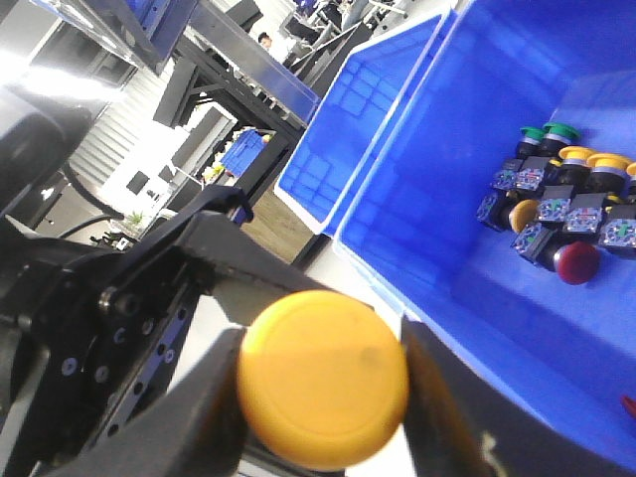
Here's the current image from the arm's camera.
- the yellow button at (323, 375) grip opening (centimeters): 3.7
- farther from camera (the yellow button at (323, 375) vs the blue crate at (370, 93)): blue crate
